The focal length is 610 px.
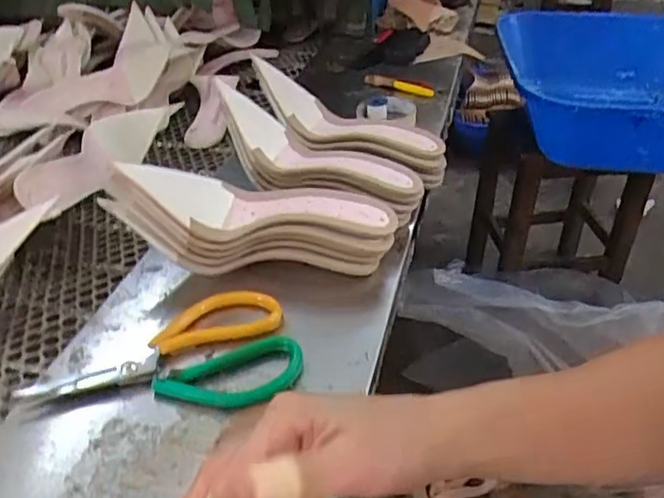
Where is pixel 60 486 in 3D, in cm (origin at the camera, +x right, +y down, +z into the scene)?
(-16.5, 14.5, 37.1)

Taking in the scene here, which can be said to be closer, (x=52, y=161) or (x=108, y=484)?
(x=108, y=484)

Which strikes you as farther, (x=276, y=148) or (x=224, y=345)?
(x=276, y=148)

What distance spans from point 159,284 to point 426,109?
0.440 meters

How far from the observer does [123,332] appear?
1.574ft

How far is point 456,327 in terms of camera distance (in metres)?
1.100

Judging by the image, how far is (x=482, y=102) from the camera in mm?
2062

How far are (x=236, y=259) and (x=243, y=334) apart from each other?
79 millimetres

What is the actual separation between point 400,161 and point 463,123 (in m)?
1.458

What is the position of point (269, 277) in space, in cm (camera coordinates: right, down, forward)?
(-5.5, 2.5, 53.1)

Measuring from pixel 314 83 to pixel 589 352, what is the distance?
60.9 centimetres

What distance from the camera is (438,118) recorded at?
80.1 cm

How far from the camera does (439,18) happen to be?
1016 millimetres

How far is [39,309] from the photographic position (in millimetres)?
529

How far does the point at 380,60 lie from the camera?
93.1 centimetres

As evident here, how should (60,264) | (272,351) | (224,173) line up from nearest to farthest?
(272,351) < (60,264) < (224,173)

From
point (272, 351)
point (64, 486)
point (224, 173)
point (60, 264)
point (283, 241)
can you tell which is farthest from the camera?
point (224, 173)

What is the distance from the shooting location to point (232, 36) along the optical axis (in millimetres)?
920

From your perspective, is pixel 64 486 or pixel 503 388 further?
pixel 64 486

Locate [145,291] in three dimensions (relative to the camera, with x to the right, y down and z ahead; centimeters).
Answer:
(-16.1, 3.7, 52.4)

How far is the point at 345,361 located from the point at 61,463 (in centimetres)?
20.0

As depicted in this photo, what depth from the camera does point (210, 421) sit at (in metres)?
0.408

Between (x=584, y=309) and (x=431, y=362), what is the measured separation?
48.4 cm
